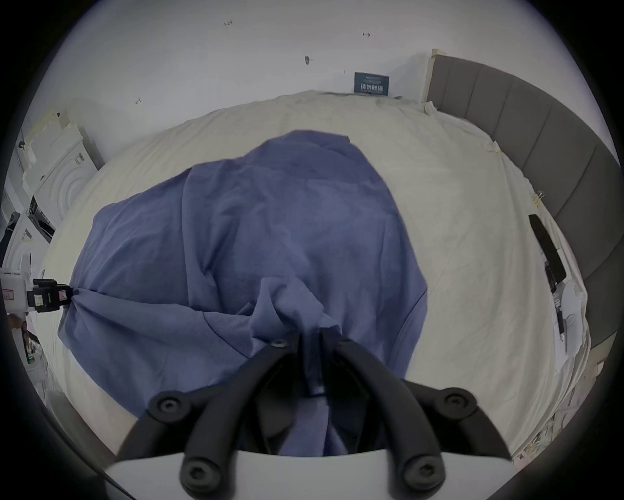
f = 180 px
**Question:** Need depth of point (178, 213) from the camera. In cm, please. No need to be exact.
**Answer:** 21

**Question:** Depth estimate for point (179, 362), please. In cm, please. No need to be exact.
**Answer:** 12

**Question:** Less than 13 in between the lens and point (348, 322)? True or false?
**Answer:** True

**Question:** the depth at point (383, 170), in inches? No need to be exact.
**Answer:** 10

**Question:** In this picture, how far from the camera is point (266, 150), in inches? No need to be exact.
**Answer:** 9

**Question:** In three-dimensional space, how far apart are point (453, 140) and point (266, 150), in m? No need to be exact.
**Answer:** 0.45

